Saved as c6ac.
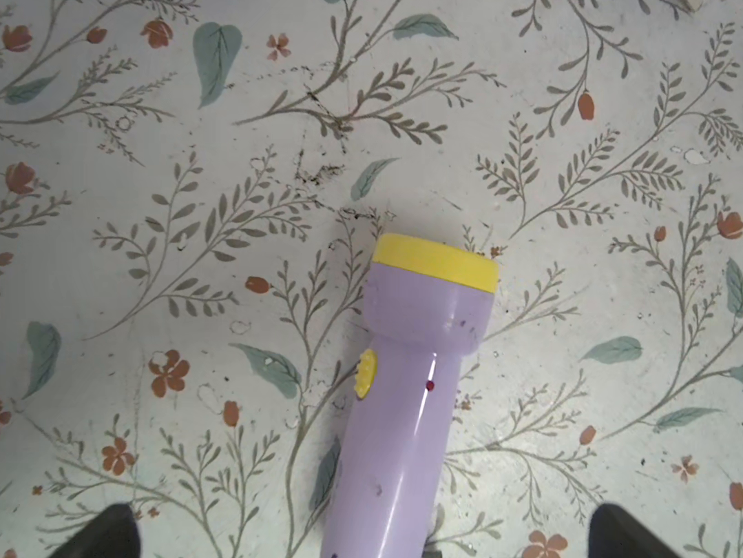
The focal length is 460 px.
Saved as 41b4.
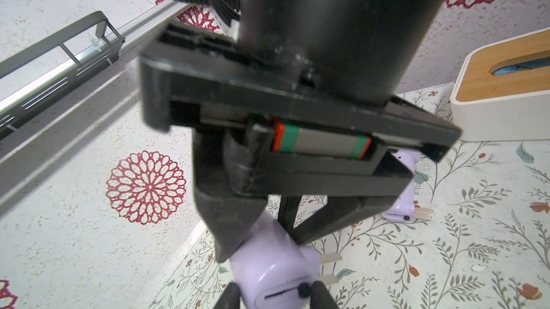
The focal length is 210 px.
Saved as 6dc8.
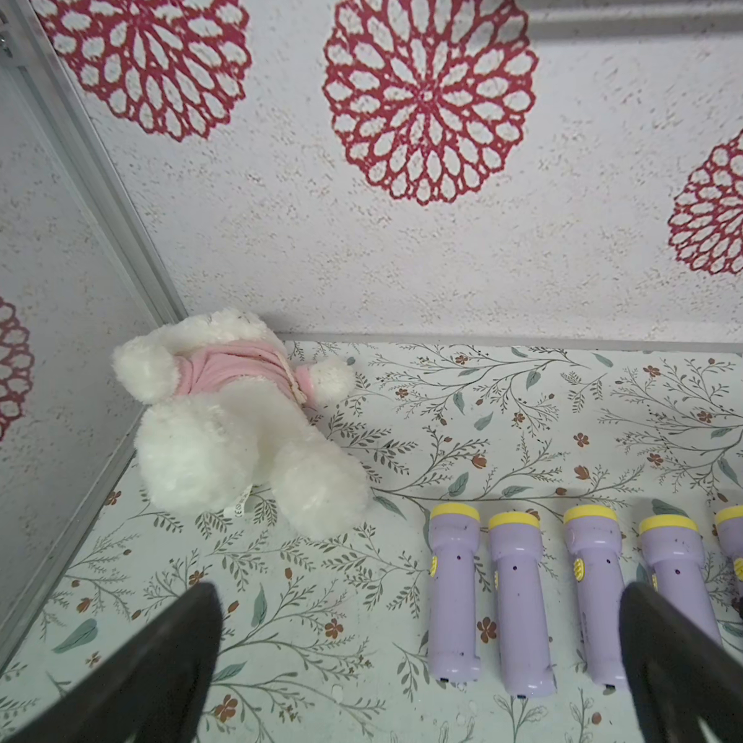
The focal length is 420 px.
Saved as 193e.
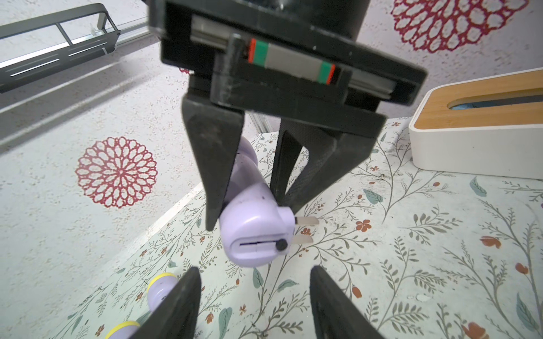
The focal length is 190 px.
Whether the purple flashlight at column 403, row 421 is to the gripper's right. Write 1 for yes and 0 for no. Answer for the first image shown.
1

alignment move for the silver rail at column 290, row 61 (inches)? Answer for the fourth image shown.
Shift 0.4 in to the right and 3.5 in up.

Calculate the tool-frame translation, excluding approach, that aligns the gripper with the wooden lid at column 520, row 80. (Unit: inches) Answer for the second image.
You'd go 10.7 in to the right and 2.9 in up.

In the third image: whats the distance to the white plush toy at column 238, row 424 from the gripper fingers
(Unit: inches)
9.4 in from the fingertips.

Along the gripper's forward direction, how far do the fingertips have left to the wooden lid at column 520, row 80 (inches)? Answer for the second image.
7.4 in from the fingertips.

